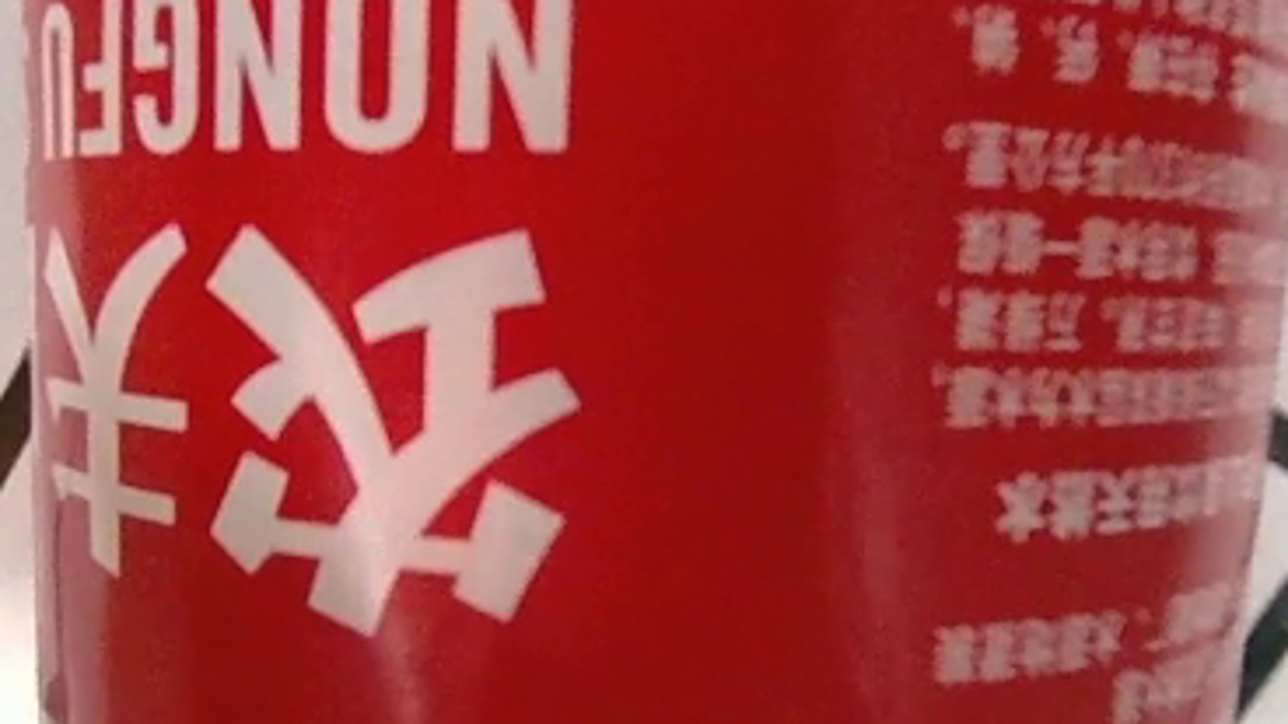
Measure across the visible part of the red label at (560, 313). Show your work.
True span ≈ 5.8 cm
Edge pixels: (40, 313), (1279, 313)
Span in the image = 1279 − 40 = 1239 px
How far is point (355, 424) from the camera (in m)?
0.05
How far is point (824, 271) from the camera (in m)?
0.05
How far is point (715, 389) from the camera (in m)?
0.05
